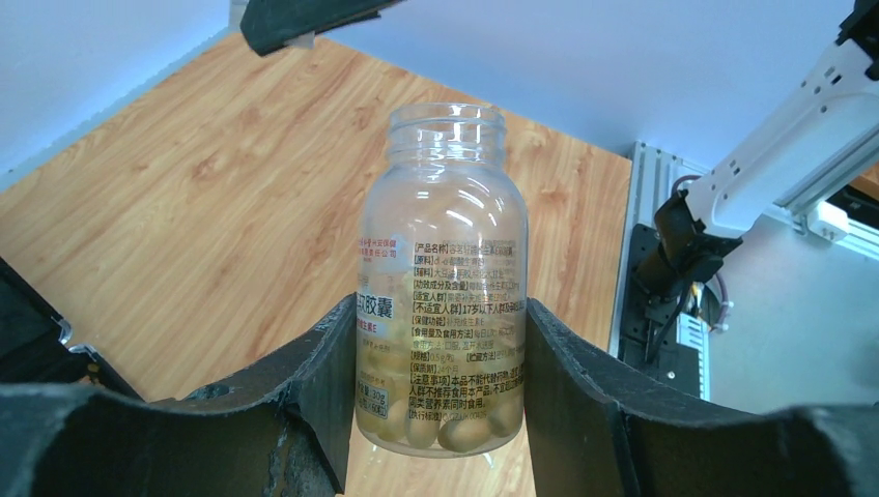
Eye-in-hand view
The depth of the bottle located at x=444, y=222 is 4.4 in.
Width-wise, the bottle located at x=444, y=222 comes in at 1.8 in.
End to end, the bottle located at x=444, y=222 spans about 3.5 in.
